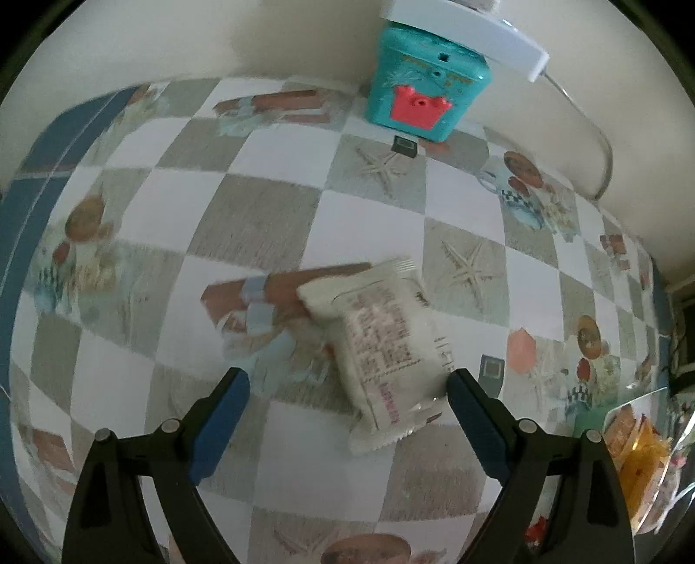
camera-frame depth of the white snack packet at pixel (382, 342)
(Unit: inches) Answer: ~4.6in
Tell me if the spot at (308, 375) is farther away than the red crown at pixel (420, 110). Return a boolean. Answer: false
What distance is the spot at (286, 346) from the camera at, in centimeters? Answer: ~12.7cm
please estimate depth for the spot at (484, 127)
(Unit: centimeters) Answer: ~21.2cm
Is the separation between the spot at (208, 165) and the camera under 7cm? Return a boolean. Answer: false
